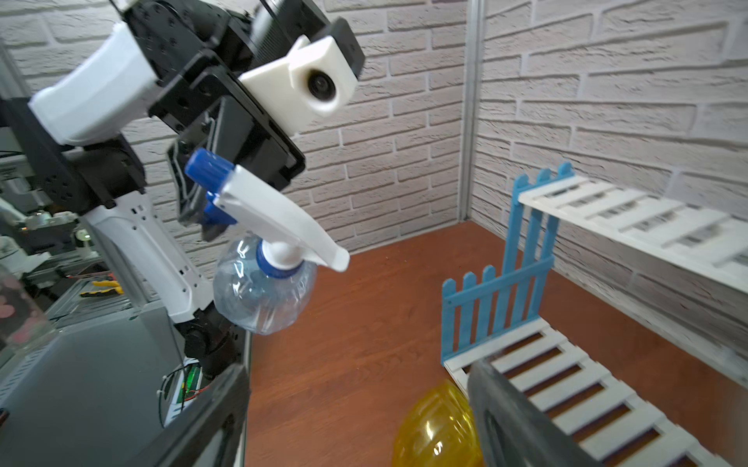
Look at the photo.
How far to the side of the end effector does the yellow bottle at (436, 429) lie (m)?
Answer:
Right: 0.090 metres
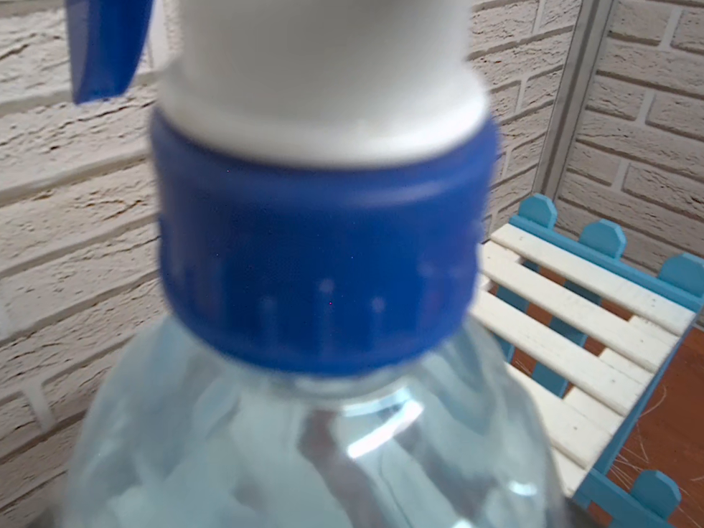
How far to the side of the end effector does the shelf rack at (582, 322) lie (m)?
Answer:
Right: 0.120 metres
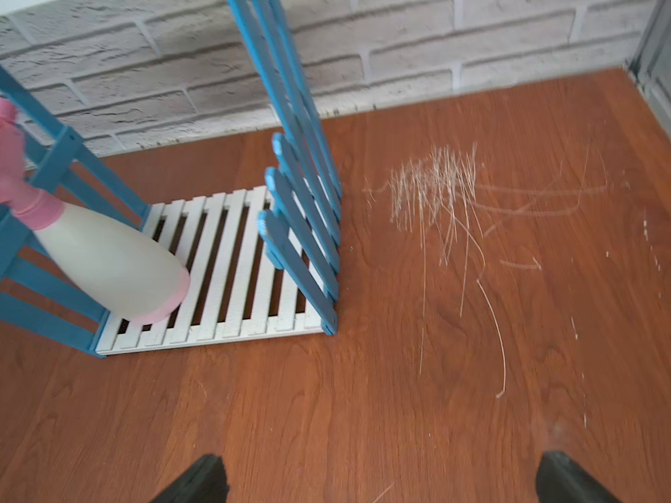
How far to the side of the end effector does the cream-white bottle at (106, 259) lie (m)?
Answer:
Left: 0.279 metres
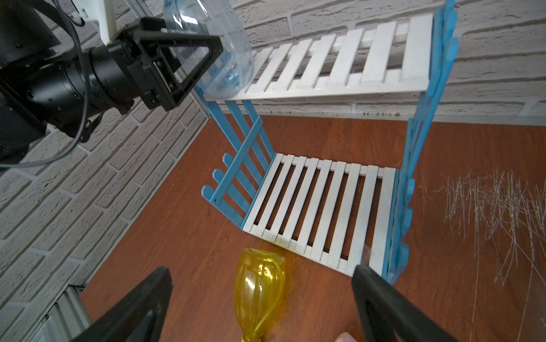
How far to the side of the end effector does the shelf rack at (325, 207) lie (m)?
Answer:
Right: 0.126 metres
